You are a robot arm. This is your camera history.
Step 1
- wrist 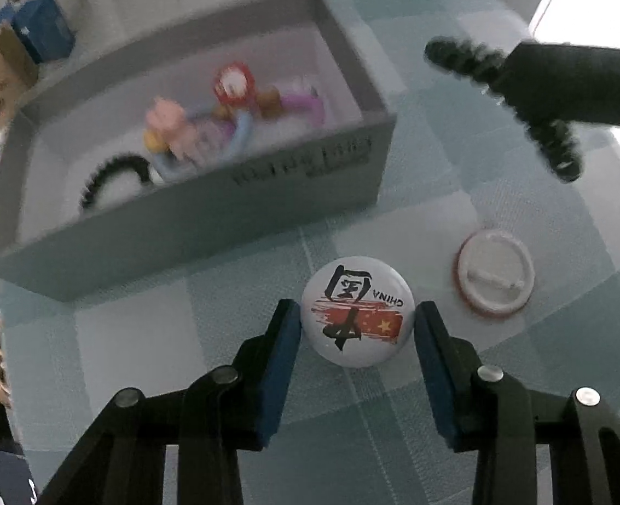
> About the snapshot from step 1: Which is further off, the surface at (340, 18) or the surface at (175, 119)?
the surface at (340, 18)
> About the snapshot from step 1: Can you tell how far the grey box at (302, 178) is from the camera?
11.6 centimetres
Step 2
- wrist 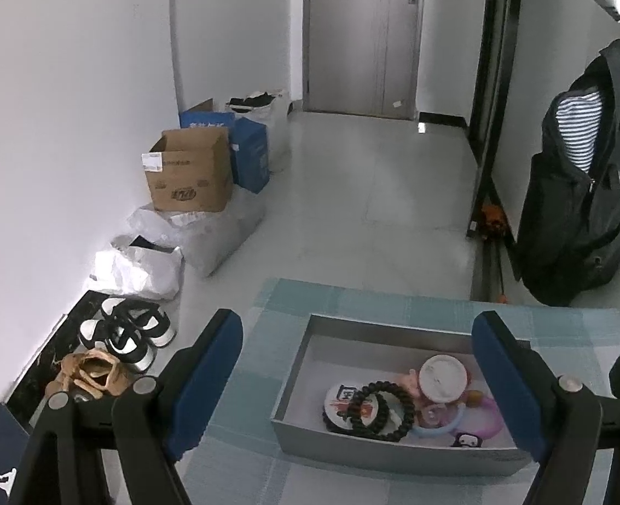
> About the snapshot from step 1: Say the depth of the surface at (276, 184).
11.4 centimetres
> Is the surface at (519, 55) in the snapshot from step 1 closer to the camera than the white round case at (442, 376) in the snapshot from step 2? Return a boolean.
true
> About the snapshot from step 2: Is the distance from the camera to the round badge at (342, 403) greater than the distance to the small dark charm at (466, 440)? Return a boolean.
true
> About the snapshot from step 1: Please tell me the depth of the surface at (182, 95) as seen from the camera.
16.7 centimetres
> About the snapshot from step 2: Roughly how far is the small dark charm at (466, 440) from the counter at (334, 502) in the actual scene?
10.5 centimetres
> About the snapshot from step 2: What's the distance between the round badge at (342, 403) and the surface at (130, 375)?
64.1 centimetres
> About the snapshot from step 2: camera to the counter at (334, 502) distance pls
19.0 centimetres
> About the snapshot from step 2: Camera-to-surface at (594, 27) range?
41.1 centimetres
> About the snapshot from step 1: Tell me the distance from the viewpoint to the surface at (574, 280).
13.2 centimetres
